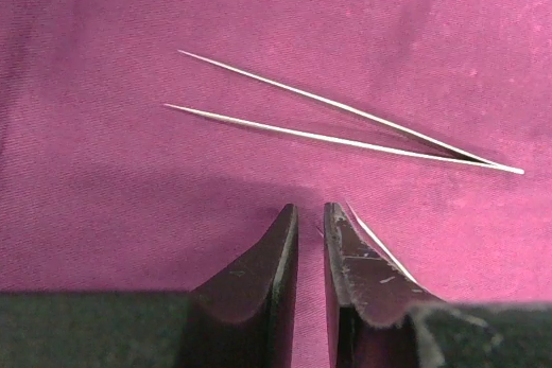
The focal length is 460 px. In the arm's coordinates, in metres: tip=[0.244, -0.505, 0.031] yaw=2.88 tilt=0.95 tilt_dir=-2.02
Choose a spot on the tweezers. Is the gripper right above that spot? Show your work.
Tweezers: pixel (454, 155)
Spot straight below the gripper: (306, 213)
Error right in the picture ≈ 0.059 m
Error up in the picture ≈ 0.021 m
Picture right, in the arm's axes = (cos(yaw), sin(yaw)) = (cos(2.88), sin(2.88)) = (-0.966, 0.259)
Picture up, in the arm's axes = (-sin(yaw), cos(yaw)) = (-0.259, -0.966)
Move = error right × picture right + error up × picture up = 0.059 × (-0.966, 0.259) + 0.021 × (-0.259, -0.966) = (-0.062, -0.005) m
Goal = tip + move = (0.244, -0.505) + (-0.062, -0.005) = (0.182, -0.510) m
Length of the move = √((-0.062)² + (-0.005)²) = 0.062 m
Lined up (within 0.02 m)? 0.062 ≥ 0.02, so no
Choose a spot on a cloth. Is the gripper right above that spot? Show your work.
Cloth: pixel (530, 27)
Spot straight below the gripper: (306, 213)
Error right in the picture ≈ 0.093 m
Error up in the picture ≈ 0.074 m
Picture right, in the arm's axes = (cos(yaw), sin(yaw)) = (cos(2.88), sin(2.88)) = (-0.966, 0.259)
Picture up, in the arm's axes = (-sin(yaw), cos(yaw)) = (-0.259, -0.966)
Move = error right × picture right + error up × picture up = 0.093 × (-0.966, 0.259) + 0.074 × (-0.259, -0.966) = (-0.109, -0.047) m
Goal = tip + move = (0.244, -0.505) + (-0.109, -0.047) = (0.135, -0.552) m
Length of the move = √((-0.109)² + (-0.047)²) = 0.119 m
Lined up (within 0.02 m)? 0.119 ≥ 0.02, so no
